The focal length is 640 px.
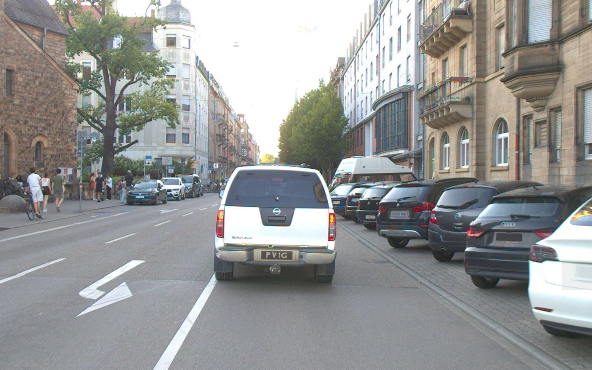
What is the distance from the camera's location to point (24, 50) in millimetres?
36030

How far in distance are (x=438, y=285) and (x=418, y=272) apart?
1.45 m

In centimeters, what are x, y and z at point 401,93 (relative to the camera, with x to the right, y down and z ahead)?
(738, -604, 4453)

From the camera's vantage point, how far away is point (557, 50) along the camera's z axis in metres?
20.6

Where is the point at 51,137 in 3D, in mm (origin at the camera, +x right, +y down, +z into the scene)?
(-14636, -2684, 37985)

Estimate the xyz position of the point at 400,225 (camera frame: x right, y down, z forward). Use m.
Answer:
(2.33, 0.86, 14.30)

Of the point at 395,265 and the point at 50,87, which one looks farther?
the point at 50,87

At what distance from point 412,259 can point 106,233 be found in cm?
911

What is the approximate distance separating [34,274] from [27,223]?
1298 centimetres

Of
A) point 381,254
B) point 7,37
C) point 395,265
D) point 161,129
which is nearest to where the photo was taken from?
point 395,265

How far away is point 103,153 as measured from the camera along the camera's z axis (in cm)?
6067

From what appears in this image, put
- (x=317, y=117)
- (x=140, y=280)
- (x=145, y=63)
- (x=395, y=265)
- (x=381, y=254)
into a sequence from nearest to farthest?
(x=140, y=280) < (x=395, y=265) < (x=381, y=254) < (x=145, y=63) < (x=317, y=117)

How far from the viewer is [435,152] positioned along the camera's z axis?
35210mm

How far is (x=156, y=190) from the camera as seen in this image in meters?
37.7

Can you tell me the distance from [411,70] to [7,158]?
26.2 metres

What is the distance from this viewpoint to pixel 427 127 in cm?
3913

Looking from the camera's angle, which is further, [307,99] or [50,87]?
[307,99]

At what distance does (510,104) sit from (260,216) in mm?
18898

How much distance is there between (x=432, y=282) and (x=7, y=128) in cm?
3104

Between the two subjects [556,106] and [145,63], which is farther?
[145,63]

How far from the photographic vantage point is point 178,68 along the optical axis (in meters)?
74.0

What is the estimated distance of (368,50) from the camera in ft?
215

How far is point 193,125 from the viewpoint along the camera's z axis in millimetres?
75626
